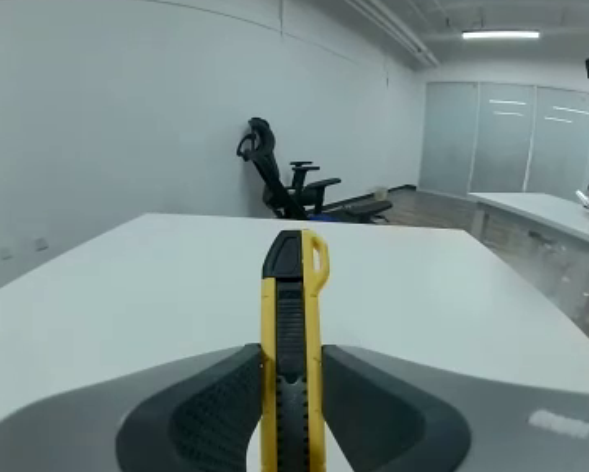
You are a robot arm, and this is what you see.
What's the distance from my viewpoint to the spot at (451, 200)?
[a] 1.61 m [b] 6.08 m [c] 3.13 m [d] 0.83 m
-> b
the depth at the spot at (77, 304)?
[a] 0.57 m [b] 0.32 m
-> b
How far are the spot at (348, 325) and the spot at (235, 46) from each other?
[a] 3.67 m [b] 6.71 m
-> a
